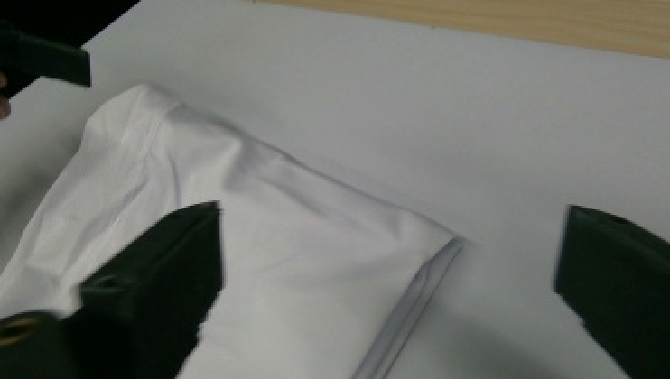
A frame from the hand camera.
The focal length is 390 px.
[request] Quick sanity check: point x=181, y=163 more than 0.12m out from the camera?
[reply] Yes
[request] Along the viewing direction, how far away is point x=40, y=112 (metres)? Roughly is fine.
[reply] 0.39m
[request] What's the distance between point x=262, y=228 and point x=181, y=163 (metres)? Roughly is fine.
[reply] 0.06m
[request] the depth at point x=262, y=228 (metres)? Roughly is fine.
[reply] 0.19m
[request] Depth of point x=392, y=36 from the viewer (metres)? Roughly is fine.
[reply] 0.26m
